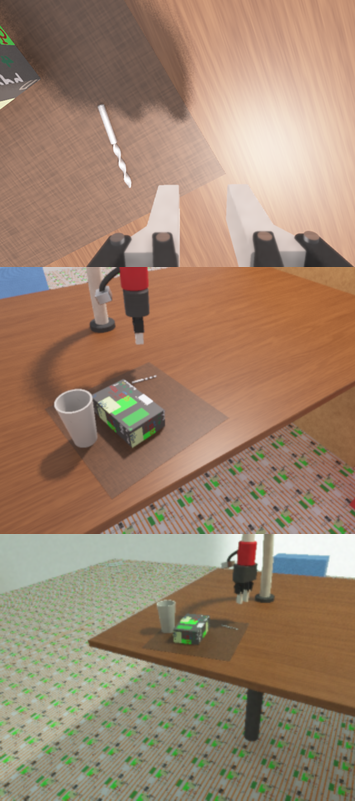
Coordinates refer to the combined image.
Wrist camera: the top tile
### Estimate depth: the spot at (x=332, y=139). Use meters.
0.21 m

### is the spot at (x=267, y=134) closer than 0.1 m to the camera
No

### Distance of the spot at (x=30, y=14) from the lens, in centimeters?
19 cm

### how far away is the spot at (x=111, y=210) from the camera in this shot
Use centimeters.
24 cm

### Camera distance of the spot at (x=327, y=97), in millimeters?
202 mm

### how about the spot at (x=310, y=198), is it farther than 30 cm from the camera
No

